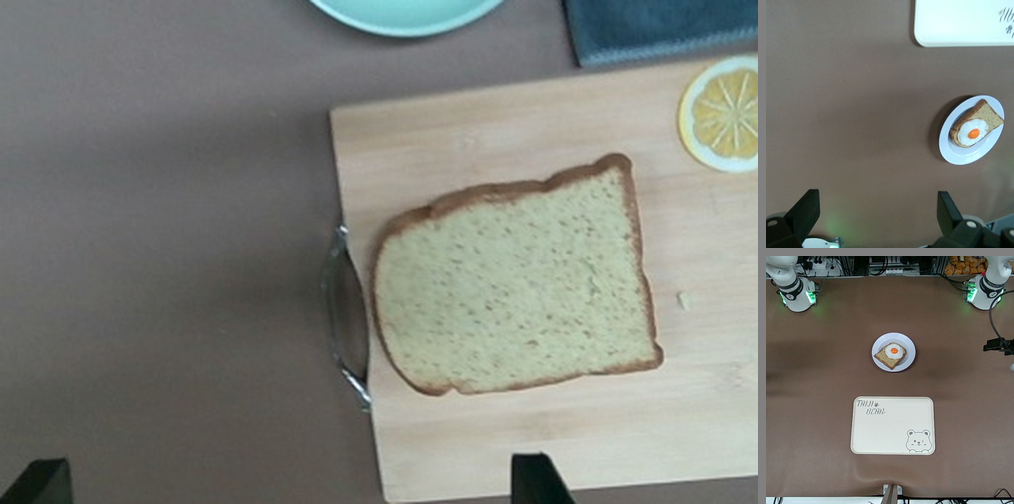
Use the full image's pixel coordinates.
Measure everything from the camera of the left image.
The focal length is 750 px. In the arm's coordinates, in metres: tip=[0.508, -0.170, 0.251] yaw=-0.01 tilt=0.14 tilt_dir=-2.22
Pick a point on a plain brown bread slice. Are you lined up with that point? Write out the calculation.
Plain brown bread slice: at (517, 278)
Going straight down, the gripper lands at: (357, 202)
Offset right in the picture ≈ 0.083 m
Offset up in the picture ≈ -0.036 m
Picture right, in the arm's axes = (cos(yaw), sin(yaw)) = (cos(-0.01), sin(-0.01)) = (1.000, -0.010)
Picture up, in the arm's axes = (-sin(yaw), cos(yaw)) = (0.010, 1.000)
Move = offset right × picture right + offset up × picture up = 0.083 × (1.000, -0.010) + (-0.036) × (0.010, 1.000) = (0.083, -0.037) m
New position = tip + move = (0.508, -0.170) + (0.083, -0.037) = (0.591, -0.207) m
Length of the move = √(0.083² + (-0.037)²) = 0.091 m
Lined up (within 0.02 m)? 0.091 ≥ 0.02, so no
